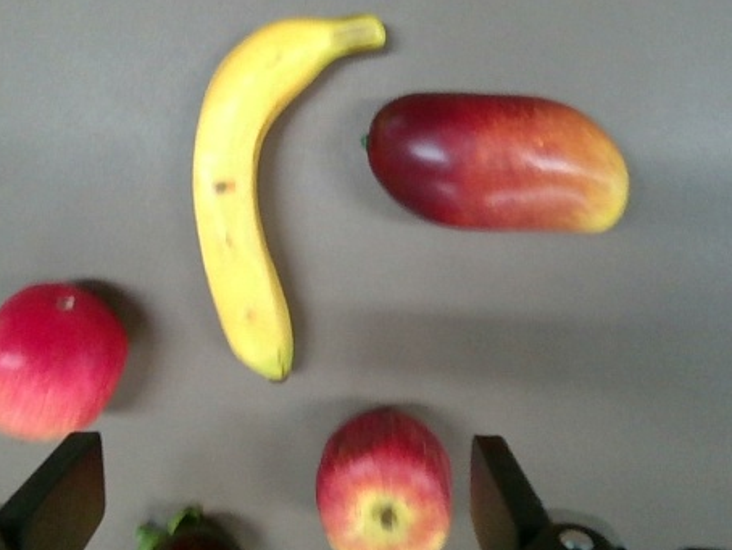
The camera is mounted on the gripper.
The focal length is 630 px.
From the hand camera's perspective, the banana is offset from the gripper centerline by 13.3 centimetres up.
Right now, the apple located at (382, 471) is 14.0 centimetres from the gripper tips.
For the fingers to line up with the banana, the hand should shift 1.2 centimetres left.
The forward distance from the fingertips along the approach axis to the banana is 14.9 centimetres.
